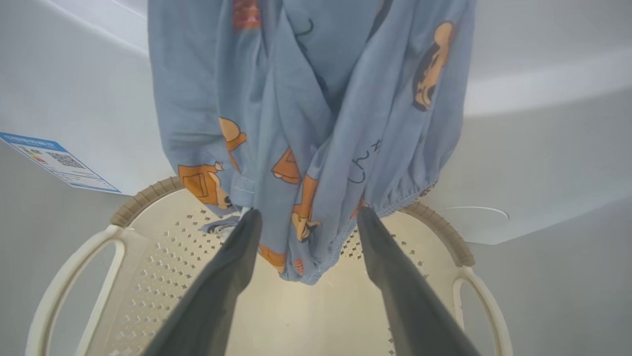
The distance between the lens and the spot at pixel x=552, y=312 is 26.5 cm.
The spot at pixel x=381, y=200 appears at a camera distance of 12.9 cm.
Measured point to point, the spot at pixel x=381, y=200 and the spot at pixel x=552, y=312 are 31.4 cm apart.
The real-world distance between the spot at pixel x=246, y=326 and the spot at pixel x=337, y=307 is approximately 9.4 cm.
The estimated depth of the spot at pixel x=569, y=342 from the camera is 24.9 cm.
From the spot at pixel x=430, y=261 to the spot at pixel x=569, y=342 it is 23.6 cm.
Relative to the camera, the spot at pixel x=246, y=326 sits at a depth of 23.9 cm.
The distance between the camera and the spot at pixel x=112, y=339 comes out to 16.5 cm.
